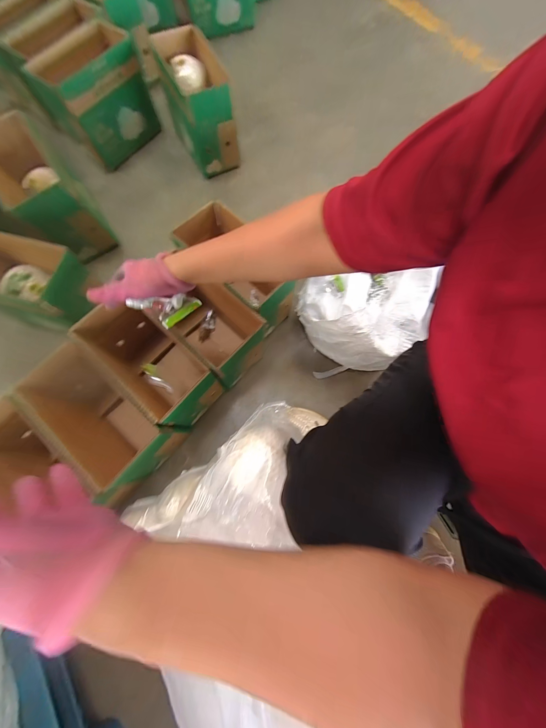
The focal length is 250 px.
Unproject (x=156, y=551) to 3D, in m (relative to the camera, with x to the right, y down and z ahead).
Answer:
(-0.080, 0.129, 0.170)

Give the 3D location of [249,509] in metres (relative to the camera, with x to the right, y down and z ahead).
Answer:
(-0.039, 0.236, 0.402)

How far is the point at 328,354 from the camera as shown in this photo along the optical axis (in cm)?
69.4

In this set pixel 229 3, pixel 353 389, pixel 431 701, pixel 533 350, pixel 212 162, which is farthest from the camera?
pixel 229 3

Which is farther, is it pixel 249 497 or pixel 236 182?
pixel 236 182

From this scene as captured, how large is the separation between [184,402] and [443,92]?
1579mm

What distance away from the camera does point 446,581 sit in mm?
172

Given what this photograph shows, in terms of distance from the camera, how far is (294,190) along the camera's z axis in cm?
85.3

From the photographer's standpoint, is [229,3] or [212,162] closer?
[212,162]

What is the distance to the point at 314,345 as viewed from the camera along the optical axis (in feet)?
2.313

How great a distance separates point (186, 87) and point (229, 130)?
0.609 feet

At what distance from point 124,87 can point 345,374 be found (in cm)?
105.8

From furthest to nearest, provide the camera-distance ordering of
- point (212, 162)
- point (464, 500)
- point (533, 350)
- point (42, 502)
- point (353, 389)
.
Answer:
1. point (212, 162)
2. point (353, 389)
3. point (464, 500)
4. point (42, 502)
5. point (533, 350)

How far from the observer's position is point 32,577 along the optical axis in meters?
0.135

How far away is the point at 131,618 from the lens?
14.0 centimetres

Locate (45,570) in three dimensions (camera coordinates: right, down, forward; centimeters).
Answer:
(-12.7, 11.5, 13.8)

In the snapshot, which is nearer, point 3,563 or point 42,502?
point 3,563

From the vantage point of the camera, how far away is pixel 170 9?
94.4cm

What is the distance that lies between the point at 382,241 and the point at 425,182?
50 millimetres

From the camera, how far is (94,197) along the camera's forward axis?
826mm

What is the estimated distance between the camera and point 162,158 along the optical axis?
86.4 centimetres

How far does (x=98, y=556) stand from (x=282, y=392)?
21.66 inches

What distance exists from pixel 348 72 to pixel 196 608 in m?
1.490
